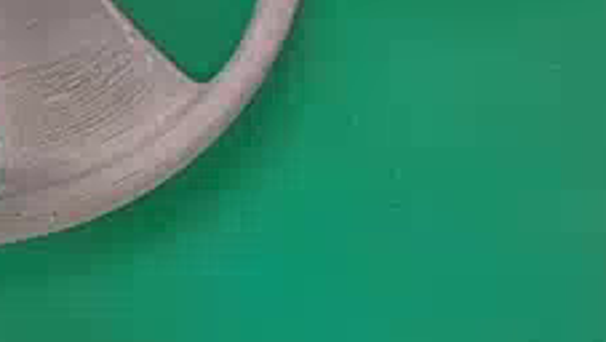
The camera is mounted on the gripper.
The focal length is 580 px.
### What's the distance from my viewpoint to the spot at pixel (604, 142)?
40.3cm

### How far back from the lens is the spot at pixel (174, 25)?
30.8cm

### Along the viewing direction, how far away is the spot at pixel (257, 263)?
30.3cm

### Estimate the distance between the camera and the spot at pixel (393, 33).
35.6cm

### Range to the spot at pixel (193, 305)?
28.7cm

